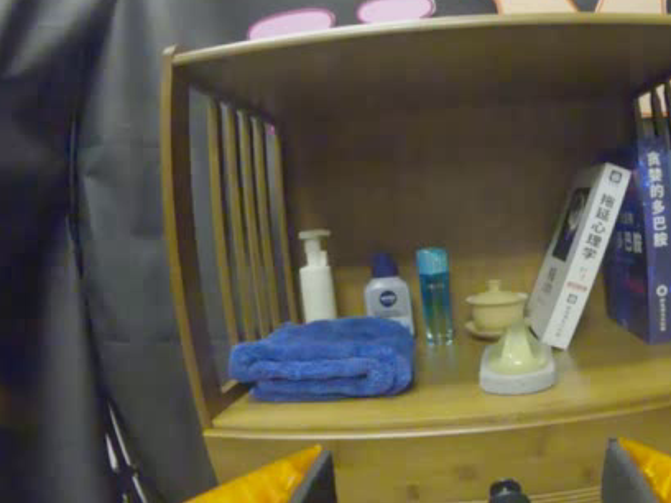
depth reading for the spot at <277, 18>: 833 millimeters
viewer distance to the spot at <360, 380>: 508 millimeters
the spot at <212, 367>-to-spot at <83, 74> depth gap: 326 millimeters
range to the spot at <469, 438>: 419 millimeters
range the spot at <360, 380> to the spot at <212, 367>: 144 millimeters
the spot at <321, 124> depth from viewpoint: 797 millimeters
the spot at <462, 125> camera depth: 757 millimeters
